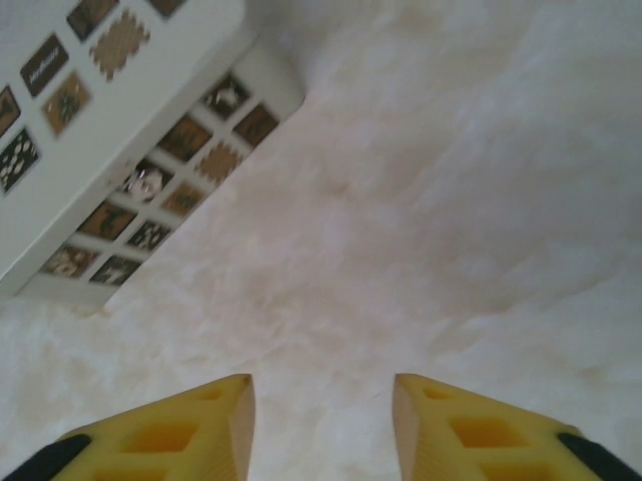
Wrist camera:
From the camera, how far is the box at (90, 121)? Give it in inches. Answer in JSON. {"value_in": 9.3}
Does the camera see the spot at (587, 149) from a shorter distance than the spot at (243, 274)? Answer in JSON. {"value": true}
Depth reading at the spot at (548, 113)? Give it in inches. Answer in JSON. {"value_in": 8.8}
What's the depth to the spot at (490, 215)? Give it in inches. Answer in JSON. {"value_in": 8.7}
